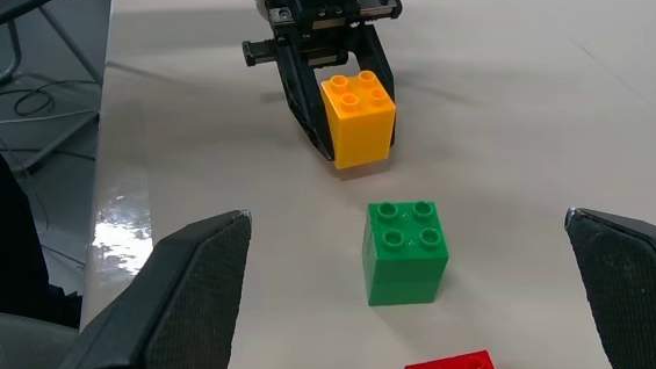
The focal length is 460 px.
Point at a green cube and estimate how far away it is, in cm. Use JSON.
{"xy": [406, 253], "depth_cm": 19.2}
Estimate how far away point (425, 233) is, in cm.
19.7
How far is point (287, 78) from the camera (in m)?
0.259
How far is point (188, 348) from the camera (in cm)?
6.7
